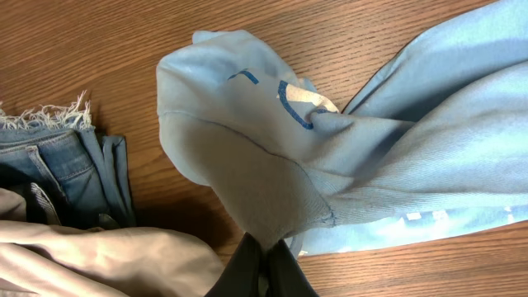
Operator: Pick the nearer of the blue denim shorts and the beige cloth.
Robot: The beige cloth.
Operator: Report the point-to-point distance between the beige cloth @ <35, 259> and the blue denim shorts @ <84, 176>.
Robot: Roughly 82 mm.
